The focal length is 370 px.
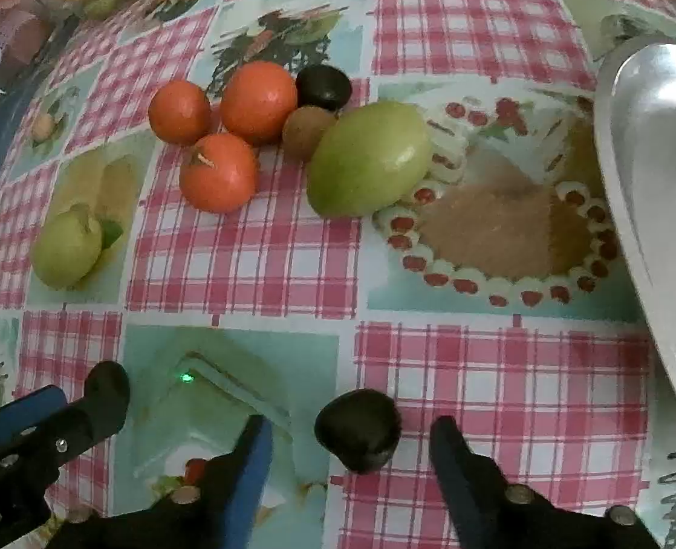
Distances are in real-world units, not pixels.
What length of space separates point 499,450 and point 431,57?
0.188 m

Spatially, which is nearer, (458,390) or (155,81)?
(458,390)

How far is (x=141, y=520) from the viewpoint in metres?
0.060

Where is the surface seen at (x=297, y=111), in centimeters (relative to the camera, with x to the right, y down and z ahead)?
(-1.8, -7.2, 15.1)

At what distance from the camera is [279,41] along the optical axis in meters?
0.200

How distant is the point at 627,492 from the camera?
0.307 ft

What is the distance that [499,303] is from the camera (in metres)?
0.130

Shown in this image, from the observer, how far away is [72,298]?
7.36 inches

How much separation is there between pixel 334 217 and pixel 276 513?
0.120 metres

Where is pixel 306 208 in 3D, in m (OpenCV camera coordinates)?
(-0.014, -0.029, 0.161)

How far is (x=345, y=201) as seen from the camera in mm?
134

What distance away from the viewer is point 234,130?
0.157 metres

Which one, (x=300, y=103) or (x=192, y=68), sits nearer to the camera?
(x=300, y=103)

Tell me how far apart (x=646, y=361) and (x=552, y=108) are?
4.86 inches

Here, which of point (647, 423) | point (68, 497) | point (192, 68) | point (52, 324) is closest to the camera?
point (647, 423)

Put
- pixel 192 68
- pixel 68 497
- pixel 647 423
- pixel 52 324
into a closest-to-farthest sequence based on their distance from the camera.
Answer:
pixel 647 423 < pixel 68 497 < pixel 52 324 < pixel 192 68

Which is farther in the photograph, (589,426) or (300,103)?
(300,103)

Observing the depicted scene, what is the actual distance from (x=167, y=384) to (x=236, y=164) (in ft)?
0.337

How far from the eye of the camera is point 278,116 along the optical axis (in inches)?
6.04

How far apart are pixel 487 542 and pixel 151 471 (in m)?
0.152

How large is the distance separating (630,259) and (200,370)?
0.565 feet

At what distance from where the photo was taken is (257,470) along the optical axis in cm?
9.1

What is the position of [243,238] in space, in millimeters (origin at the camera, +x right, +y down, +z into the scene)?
(-42, -17, 164)
